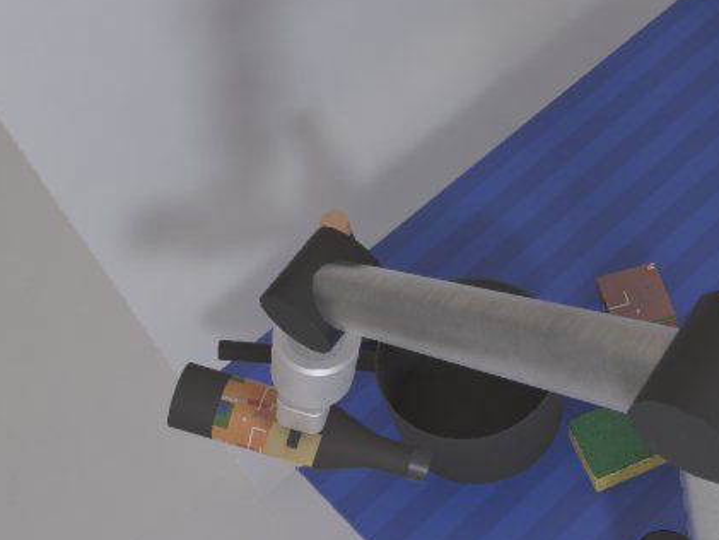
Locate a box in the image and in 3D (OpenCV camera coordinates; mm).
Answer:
(637,294), at (323, 28, 1291)

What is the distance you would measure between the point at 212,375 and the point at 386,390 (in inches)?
11.01

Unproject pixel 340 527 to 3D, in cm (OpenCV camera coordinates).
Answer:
(-3.2, 43.8, 193.2)

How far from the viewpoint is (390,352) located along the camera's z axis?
125.4cm

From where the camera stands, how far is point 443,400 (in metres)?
1.291

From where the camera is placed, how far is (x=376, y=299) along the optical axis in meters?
0.690

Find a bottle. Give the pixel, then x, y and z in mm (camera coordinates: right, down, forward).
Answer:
(255, 410), at (-90, 123, 998)

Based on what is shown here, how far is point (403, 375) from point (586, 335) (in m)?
0.778

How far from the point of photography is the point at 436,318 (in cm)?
63.7

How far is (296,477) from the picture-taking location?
2.001m

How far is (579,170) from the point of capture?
144.2 cm

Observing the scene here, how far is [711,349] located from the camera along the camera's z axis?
47.3cm

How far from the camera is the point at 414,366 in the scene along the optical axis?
4.343ft

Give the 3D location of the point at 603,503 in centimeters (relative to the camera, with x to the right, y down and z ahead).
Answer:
(26.1, 25.0, 118.8)
